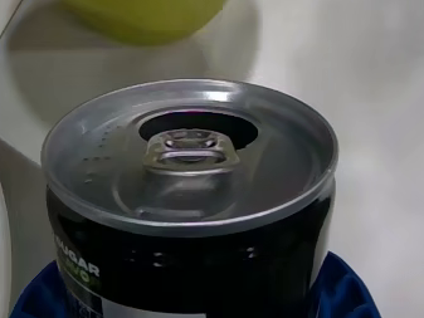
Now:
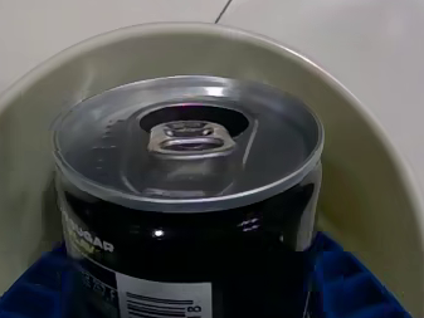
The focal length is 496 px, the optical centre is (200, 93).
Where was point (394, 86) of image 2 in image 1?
out of view
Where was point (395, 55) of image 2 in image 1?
out of view
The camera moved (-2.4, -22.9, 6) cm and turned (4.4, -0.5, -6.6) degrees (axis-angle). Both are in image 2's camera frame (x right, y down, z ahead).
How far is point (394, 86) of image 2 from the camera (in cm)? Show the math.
Same point in image 1: out of view, so can't triangulate
Depth by eye ~ 46.1 cm
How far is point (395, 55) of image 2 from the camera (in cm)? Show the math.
Same point in image 1: out of view, so can't triangulate
Depth by eye ~ 47.2 cm
